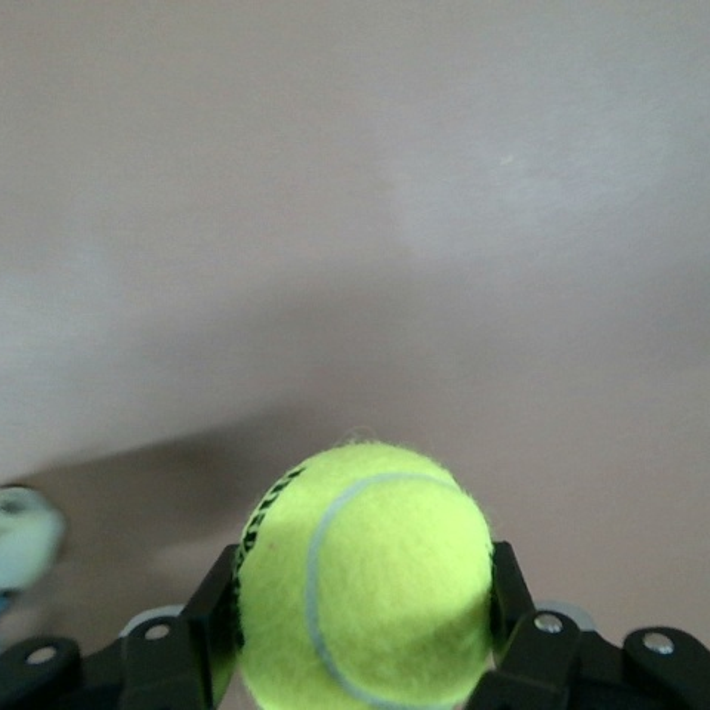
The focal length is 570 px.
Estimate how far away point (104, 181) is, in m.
0.372
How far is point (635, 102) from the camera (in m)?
0.361
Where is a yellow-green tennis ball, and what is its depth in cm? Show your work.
Pixel: (364, 561)
Endpoints: (235, 576), (490, 576)
Size in pixels = 490 - 235 = 255 px
Real size ≈ 5.9 cm
Depth = focal length * real size / size in pixels = 570 * 5.9 / 255 = 13.2 cm
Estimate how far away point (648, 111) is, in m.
0.362
